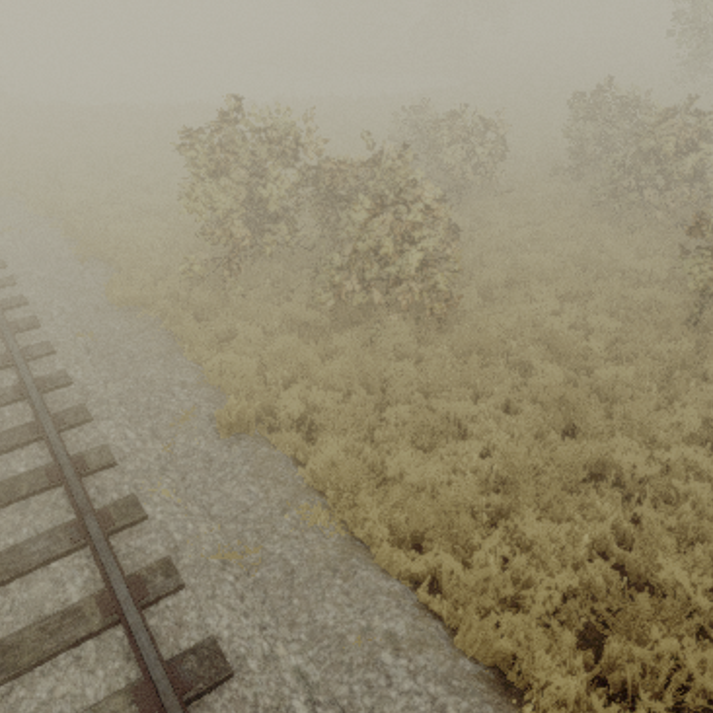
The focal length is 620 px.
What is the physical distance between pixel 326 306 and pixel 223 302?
239 cm

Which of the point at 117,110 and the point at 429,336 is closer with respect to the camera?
the point at 429,336

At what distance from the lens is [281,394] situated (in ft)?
29.4

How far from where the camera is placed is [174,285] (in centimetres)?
1191

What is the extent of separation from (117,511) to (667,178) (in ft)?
45.9

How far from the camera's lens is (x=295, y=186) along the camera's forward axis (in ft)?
40.7

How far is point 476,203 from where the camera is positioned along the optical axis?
16.0 m

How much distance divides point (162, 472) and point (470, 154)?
1212 cm

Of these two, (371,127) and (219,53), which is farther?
(219,53)

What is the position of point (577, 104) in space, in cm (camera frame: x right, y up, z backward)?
(633, 722, -1683)

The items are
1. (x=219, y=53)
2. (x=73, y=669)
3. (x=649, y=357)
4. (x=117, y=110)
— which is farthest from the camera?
(x=219, y=53)

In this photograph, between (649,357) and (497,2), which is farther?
(497,2)

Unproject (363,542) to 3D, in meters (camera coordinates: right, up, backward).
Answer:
(0.11, -1.95, -6.80)

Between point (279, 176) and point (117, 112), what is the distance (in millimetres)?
22522

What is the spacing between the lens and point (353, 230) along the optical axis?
10.6 metres

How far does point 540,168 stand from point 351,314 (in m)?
12.2

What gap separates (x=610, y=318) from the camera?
1056 cm

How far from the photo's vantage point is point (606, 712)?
193 inches

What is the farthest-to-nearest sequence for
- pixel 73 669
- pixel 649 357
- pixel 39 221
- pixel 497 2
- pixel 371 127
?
pixel 497 2 > pixel 371 127 > pixel 39 221 > pixel 649 357 > pixel 73 669

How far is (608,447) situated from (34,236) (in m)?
13.0
